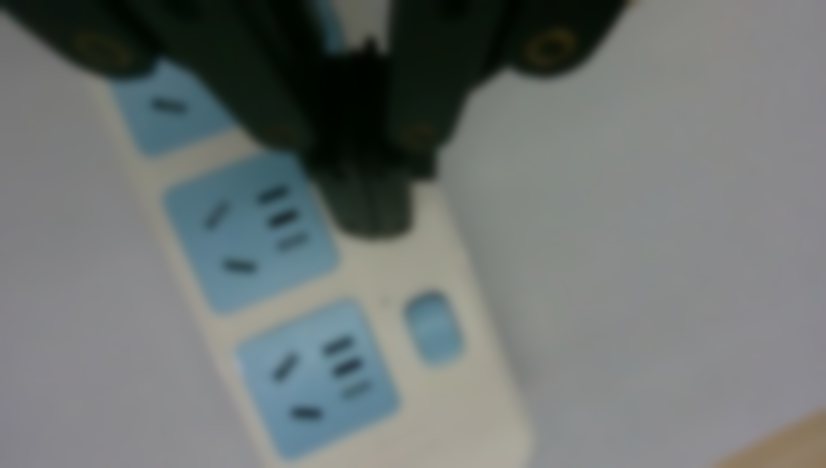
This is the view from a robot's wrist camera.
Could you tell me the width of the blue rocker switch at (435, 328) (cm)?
1.1 cm
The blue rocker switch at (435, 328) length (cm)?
1.8 cm
